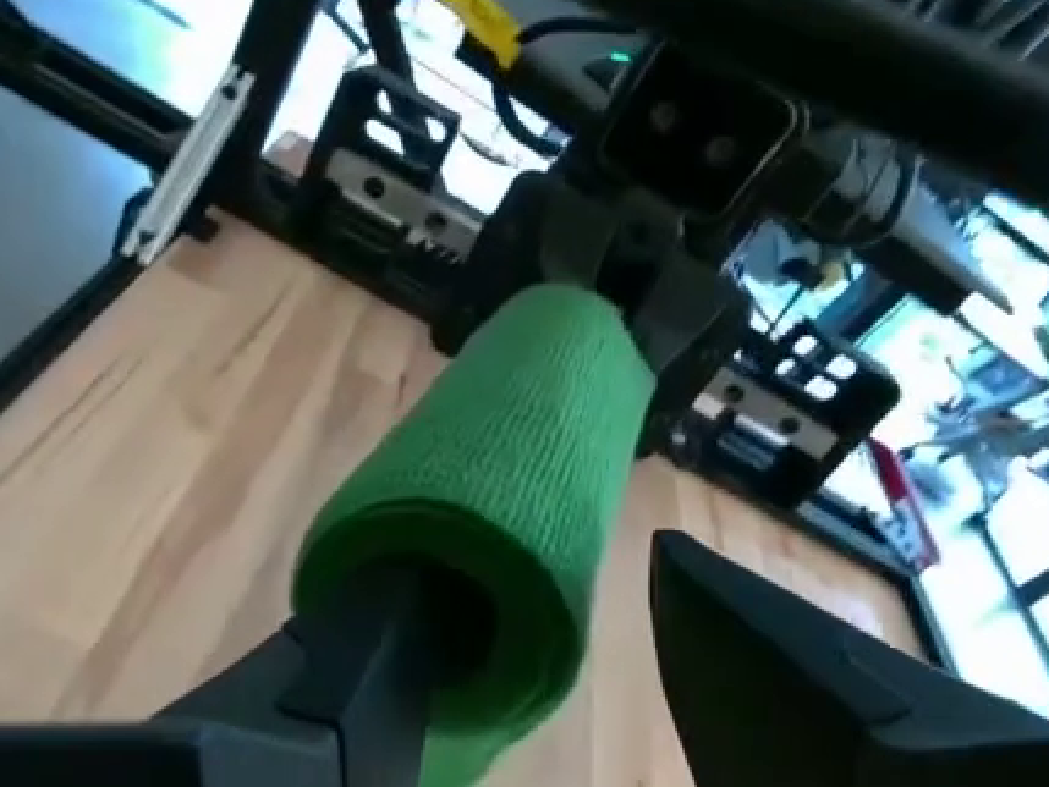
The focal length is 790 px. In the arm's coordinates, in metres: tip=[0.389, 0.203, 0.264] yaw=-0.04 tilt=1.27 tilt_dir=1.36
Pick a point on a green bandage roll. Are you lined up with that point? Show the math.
Green bandage roll: pixel (485, 492)
Where the gripper would land if lowered vertically: (550, 560)
Offset right in the image ≈ -0.018 m
Offset up in the image ≈ -0.007 m (as if seen from straight overhead; perspective puts the point's pixel above the landing spot)
Image right, in the arm's axes = (cos(yaw), sin(yaw)) = (cos(-0.04), sin(-0.04)) = (0.999, -0.040)
Image up, in the arm's axes = (-sin(yaw), cos(yaw)) = (0.040, 0.999)
Move = offset right × image right + offset up × image up = -0.018 × (0.999, -0.040) + (-0.007) × (0.040, 0.999) = (-0.018, -0.006) m
Goal = tip + move = (0.389, 0.203) + (-0.018, -0.006) = (0.371, 0.197) m
Length of the move = √((-0.018)² + (-0.006)²) = 0.019 m
Lined up (within 0.02 m)? 0.019 < 0.02, so yes
